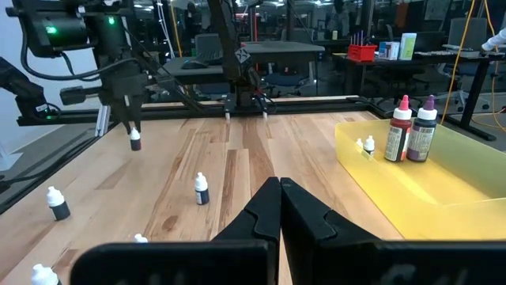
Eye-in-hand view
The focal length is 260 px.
State which way the white cap at pixel x=55, y=197 must move sideways for it to be horizontally centred in the photo. -> right
To get to the white cap at pixel x=55, y=197, must the bottle at pixel x=424, y=125 move right or left in the picture? -> left
Looking at this shot, are the fingertips on the right side of the yellow tray at pixel x=438, y=196? -> nope
To head to the yellow tray at pixel x=438, y=196, should the bottle at pixel x=424, y=125 move down or up in the image? -> down
Would the fingertips go beyond being level with the yellow tray at pixel x=438, y=196 if the gripper moved 7 in the way it points? -> nope
